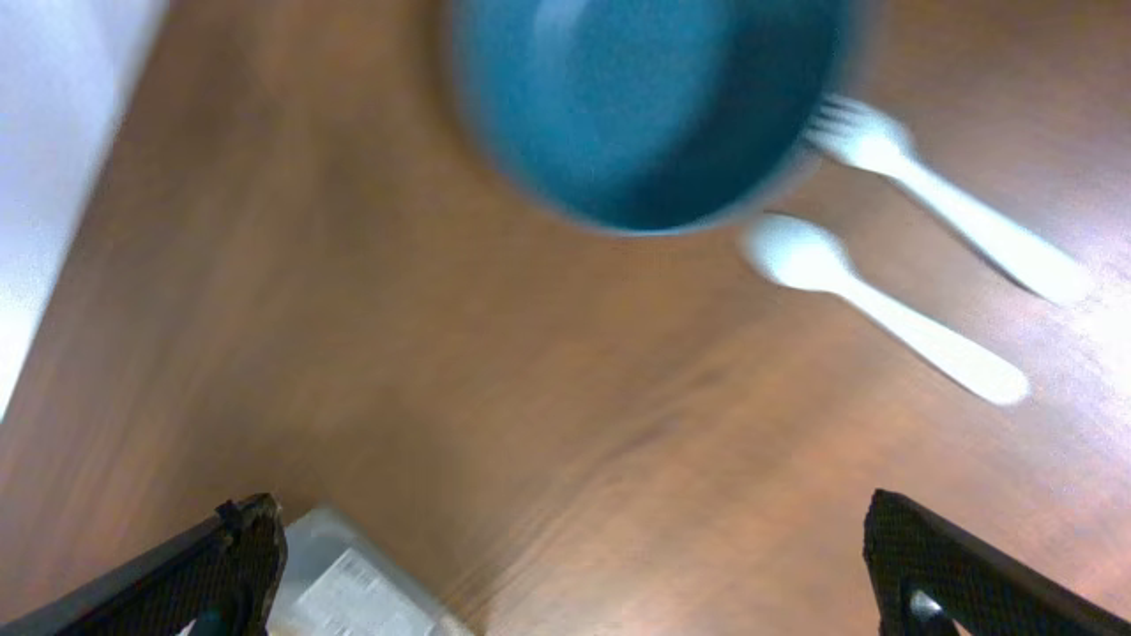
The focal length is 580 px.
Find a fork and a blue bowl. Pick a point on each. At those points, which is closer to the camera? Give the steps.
Fork: pixel (857, 135), depth: about 27.9 cm
Blue bowl: pixel (638, 99), depth: about 30.8 cm
Comparison: 27.9 < 30.8
Answer: fork
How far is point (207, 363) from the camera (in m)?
0.425
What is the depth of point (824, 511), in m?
0.336
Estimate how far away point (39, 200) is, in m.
0.409
